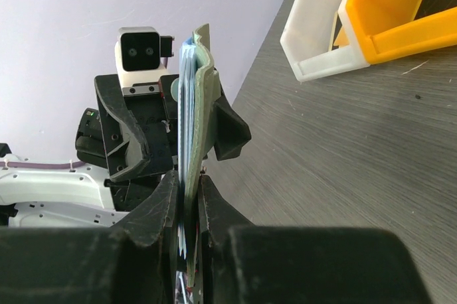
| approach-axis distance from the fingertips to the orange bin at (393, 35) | 16.8 centimeters |
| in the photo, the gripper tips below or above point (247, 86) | below |
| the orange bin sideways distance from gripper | 18.9 centimeters to the right |
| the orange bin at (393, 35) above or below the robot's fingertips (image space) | above |
